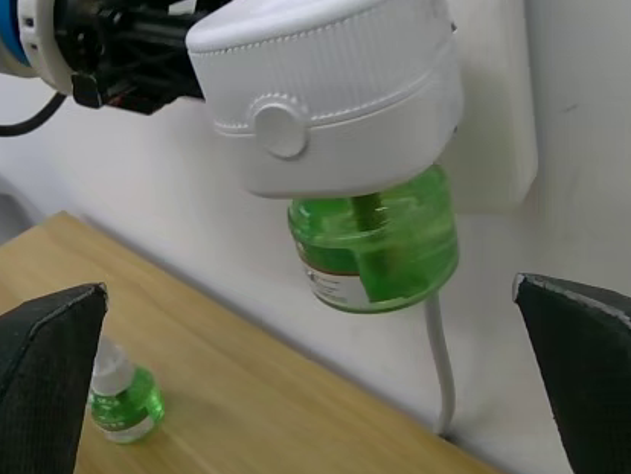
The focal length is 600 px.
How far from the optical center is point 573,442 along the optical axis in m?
0.09

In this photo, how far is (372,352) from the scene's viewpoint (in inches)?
16.71

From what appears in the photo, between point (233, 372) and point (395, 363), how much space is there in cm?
11.4

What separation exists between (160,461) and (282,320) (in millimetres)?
150

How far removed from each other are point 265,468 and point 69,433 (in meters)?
0.30

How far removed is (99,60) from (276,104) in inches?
4.58

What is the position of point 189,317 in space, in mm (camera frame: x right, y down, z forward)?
(-103, 66, 478)

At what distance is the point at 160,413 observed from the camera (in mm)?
403

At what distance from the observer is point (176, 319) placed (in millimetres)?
480

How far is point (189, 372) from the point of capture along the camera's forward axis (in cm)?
43.1

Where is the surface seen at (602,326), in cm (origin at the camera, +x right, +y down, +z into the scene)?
(3.8, 1.2, 8.2)

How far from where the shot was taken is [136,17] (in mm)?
193

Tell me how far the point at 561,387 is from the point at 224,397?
13.54 inches

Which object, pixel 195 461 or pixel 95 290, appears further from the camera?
pixel 195 461

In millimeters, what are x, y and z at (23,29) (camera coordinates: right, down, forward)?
(-104, -74, 203)

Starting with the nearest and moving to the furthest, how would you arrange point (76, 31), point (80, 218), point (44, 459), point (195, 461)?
point (44, 459) → point (76, 31) → point (195, 461) → point (80, 218)

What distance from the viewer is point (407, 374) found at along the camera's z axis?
40.8 cm

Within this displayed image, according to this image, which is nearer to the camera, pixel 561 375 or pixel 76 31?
pixel 561 375

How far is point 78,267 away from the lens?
578 millimetres

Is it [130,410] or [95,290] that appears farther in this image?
[130,410]

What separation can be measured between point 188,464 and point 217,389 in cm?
5.9

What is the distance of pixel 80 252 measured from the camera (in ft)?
1.96

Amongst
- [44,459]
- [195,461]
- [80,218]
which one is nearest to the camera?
[44,459]
